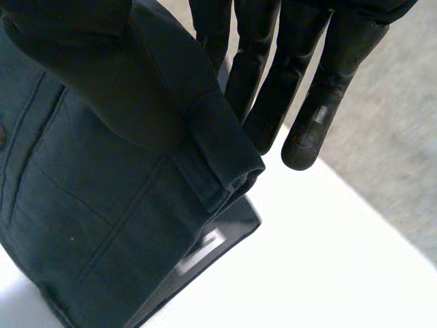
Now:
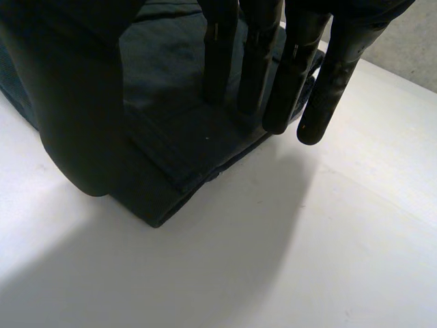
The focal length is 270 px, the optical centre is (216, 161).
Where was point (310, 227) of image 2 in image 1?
out of view
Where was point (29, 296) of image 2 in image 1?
out of view
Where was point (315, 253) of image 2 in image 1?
out of view
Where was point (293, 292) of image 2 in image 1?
out of view
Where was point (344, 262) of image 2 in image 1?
out of view
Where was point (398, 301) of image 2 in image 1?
out of view
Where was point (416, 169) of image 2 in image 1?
[348, 295]
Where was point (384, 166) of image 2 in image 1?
[324, 288]
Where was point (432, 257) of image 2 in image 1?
out of view
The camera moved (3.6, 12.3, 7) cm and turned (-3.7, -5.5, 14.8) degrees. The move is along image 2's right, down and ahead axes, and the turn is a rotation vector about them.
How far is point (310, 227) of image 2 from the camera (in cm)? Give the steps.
Match in image 1: out of view, so can't triangulate
Estimated depth ≈ 28.7 cm
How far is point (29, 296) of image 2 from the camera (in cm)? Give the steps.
Match in image 1: out of view, so can't triangulate
Estimated depth ≈ 18.9 cm
